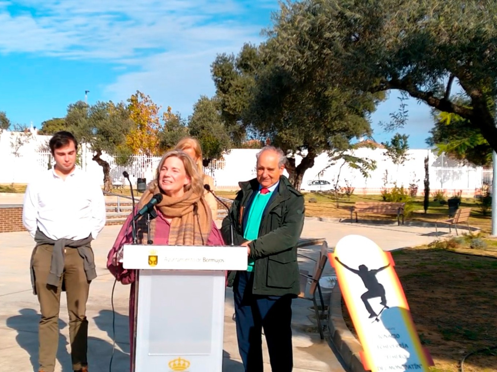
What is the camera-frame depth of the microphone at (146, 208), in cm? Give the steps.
Edge pixels: (133, 220), (160, 193)
Actual span across the view ≈ 21.8 cm
Span in pixels = √((160 − 133)² + (220 − 193)²) = 38 px
Focal length ≈ 620 px
Distance from the camera = focal length × actual span ÷ span in pixels = 620 × 21.8 ÷ 38 = 355.7 cm
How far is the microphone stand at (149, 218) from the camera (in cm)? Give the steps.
Edge pixels: (152, 207), (149, 244)
Actual span across the view ≈ 21.5 cm
Span in pixels = √((152 − 149)² + (244 − 207)²) = 37 px
Distance from the camera = focal length × actual span ÷ span in pixels = 620 × 21.5 ÷ 37 = 360.3 cm
